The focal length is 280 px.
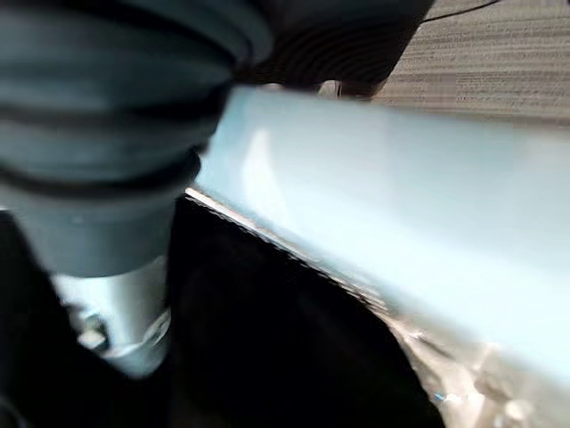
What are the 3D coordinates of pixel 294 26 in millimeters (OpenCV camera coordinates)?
(9, -78, 108)

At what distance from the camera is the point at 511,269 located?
0.205 feet

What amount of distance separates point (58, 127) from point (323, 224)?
0.07 metres

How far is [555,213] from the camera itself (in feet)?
0.19

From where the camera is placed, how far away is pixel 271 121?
7.1cm

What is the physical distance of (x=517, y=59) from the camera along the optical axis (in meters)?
0.53

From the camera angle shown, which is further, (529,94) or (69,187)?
(529,94)

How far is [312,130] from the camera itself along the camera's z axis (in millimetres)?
71

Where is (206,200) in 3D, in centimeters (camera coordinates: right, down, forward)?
(-2.2, -0.9, 9.3)

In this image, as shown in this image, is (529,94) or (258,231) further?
(529,94)

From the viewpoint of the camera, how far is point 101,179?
0.06 metres

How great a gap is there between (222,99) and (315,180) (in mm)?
32

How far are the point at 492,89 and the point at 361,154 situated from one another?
0.69 m

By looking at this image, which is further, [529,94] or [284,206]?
[529,94]

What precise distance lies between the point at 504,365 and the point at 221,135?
100 millimetres

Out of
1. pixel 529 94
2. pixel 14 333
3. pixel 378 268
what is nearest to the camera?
pixel 378 268

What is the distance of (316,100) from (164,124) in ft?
0.11

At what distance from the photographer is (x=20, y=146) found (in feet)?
0.22

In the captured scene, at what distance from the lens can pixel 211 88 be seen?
62 mm

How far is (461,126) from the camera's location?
0.200 ft

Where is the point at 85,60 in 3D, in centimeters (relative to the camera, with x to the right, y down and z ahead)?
(-2.8, -2.5, 4.2)

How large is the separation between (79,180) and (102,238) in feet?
0.06

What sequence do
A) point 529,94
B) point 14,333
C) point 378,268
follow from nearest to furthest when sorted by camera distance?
point 378,268, point 14,333, point 529,94
